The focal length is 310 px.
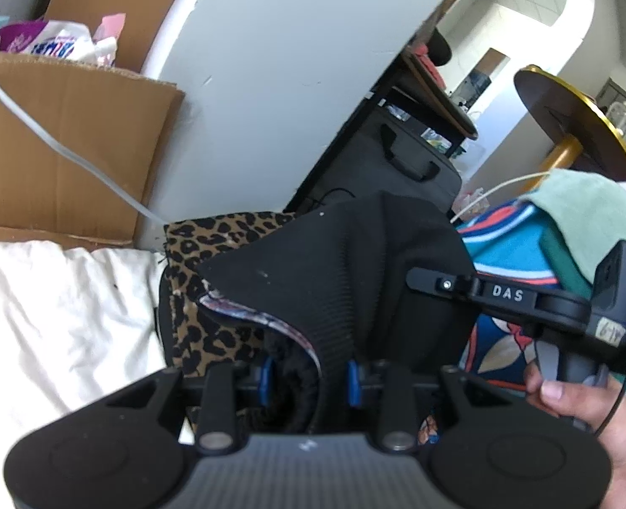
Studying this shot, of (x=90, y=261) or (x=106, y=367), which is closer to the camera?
(x=106, y=367)

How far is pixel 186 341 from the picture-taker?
225 millimetres

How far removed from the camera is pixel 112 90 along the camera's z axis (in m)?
0.199

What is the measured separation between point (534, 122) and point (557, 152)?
3.777ft

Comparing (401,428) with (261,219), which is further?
(261,219)

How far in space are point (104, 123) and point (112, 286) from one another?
0.529 ft

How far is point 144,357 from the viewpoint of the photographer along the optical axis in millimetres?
242

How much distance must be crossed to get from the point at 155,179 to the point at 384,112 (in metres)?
0.462

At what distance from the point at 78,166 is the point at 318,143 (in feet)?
0.917

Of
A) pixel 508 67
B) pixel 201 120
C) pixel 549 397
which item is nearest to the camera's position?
pixel 549 397

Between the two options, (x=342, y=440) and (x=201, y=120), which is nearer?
(x=342, y=440)

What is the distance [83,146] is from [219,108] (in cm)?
14.2

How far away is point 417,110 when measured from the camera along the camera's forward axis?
65.7 cm

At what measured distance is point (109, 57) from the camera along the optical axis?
0.227 m

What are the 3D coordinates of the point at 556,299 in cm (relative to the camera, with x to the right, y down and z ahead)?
(14.3, 2.3, 13.9)

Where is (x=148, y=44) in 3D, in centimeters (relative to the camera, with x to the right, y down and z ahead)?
(-29.2, -38.6, 40.6)

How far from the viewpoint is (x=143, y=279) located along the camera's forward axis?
296 millimetres

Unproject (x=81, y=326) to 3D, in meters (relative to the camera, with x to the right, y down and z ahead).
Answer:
(-0.214, 0.062, 0.222)

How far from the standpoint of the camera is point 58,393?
0.556 feet

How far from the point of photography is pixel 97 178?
0.261m

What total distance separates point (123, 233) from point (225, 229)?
5.22 inches

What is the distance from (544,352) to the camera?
157 mm

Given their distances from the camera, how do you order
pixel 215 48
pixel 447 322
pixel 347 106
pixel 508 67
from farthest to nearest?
pixel 508 67 > pixel 347 106 > pixel 215 48 > pixel 447 322
